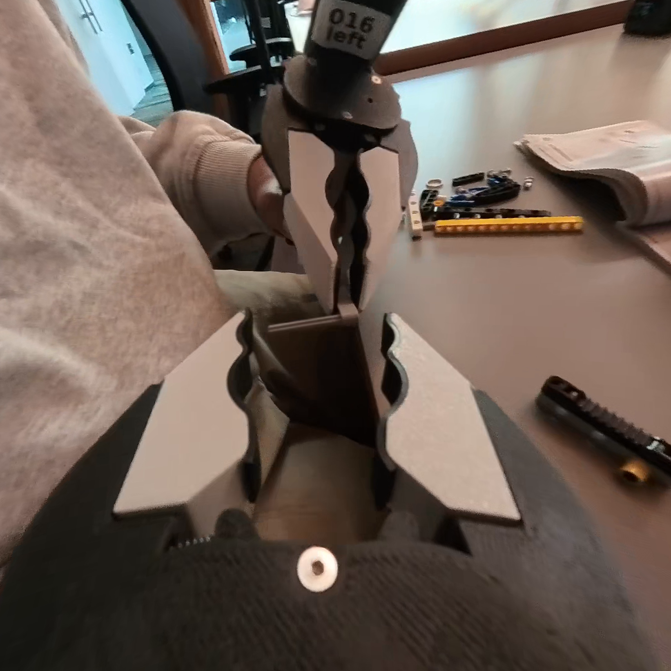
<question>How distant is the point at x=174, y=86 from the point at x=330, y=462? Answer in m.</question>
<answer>I'd say 1.080 metres.</answer>
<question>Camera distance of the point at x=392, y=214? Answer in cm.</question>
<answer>I'd say 18.0 centimetres.</answer>
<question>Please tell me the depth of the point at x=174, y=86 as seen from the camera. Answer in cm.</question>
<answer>About 85.8 centimetres.</answer>
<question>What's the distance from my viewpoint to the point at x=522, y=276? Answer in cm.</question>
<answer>Close to 23.0 centimetres.</answer>
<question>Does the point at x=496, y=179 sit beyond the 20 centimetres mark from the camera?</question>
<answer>yes</answer>
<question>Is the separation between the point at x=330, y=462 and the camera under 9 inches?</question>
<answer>yes</answer>
